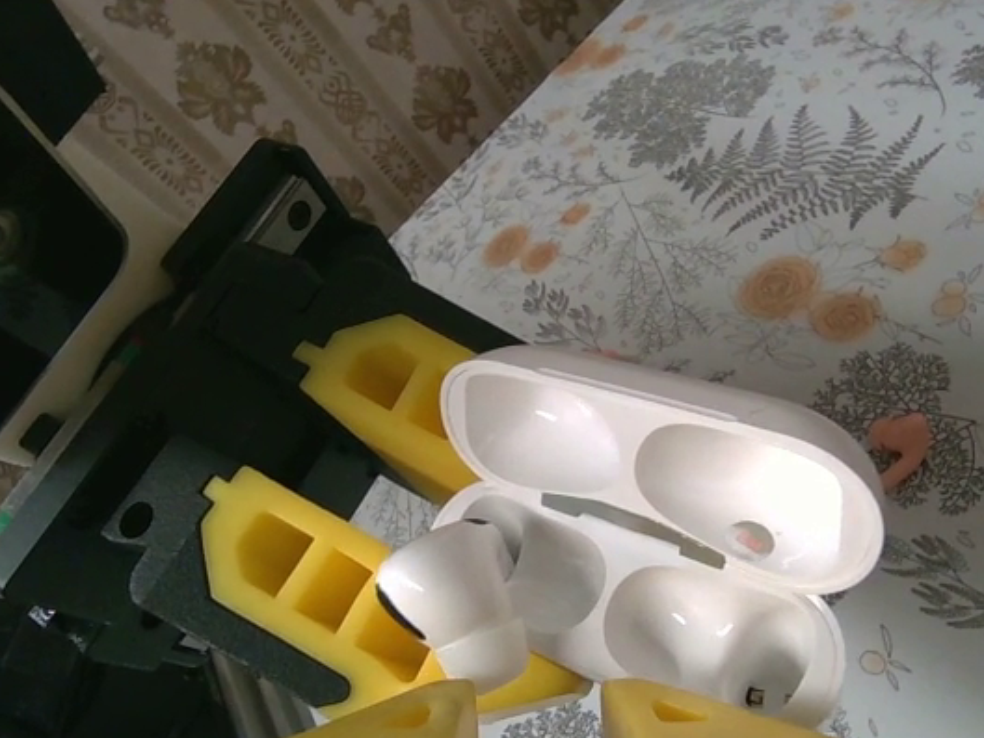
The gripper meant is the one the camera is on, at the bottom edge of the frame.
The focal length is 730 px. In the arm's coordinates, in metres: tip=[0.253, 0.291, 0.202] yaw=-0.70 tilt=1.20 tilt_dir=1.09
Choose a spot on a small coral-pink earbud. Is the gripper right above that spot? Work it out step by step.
Small coral-pink earbud: at (906, 445)
Going straight down, the gripper lands: below the image
Offset right in the image ≈ 0.062 m
Offset up in the image ≈ 0.140 m
Image right, in the arm's axes = (cos(yaw), sin(yaw)) = (cos(-0.70), sin(-0.70)) = (0.765, -0.644)
Image up, in the arm's axes = (-sin(yaw), cos(yaw)) = (0.644, 0.765)
Move = offset right × image right + offset up × image up = 0.062 × (0.765, -0.644) + 0.140 × (0.644, 0.765) = (0.138, 0.067) m
New position = tip + move = (0.253, 0.291) + (0.138, 0.067) = (0.391, 0.358) m
Length of the move = √(0.138² + 0.067²) = 0.153 m
Lined up (within 0.02 m)? 0.153 ≥ 0.02, so no
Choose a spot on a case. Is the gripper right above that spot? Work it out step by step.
Case: at (679, 452)
Going straight down, the gripper lands: below the image
Offset right in the image ≈ 0.025 m
Offset up in the image ≈ 0.028 m
Image right, in the arm's axes = (cos(yaw), sin(yaw)) = (cos(-0.70), sin(-0.70)) = (0.765, -0.644)
Image up, in the arm's axes = (-sin(yaw), cos(yaw)) = (0.644, 0.765)
Move = offset right × image right + offset up × image up = 0.025 × (0.765, -0.644) + 0.028 × (0.644, 0.765) = (0.037, 0.005) m
New position = tip + move = (0.253, 0.291) + (0.037, 0.005) = (0.290, 0.296) m
Length of the move = √(0.037² + 0.005²) = 0.037 m
Lined up (within 0.02 m)? 0.037 ≥ 0.02, so no
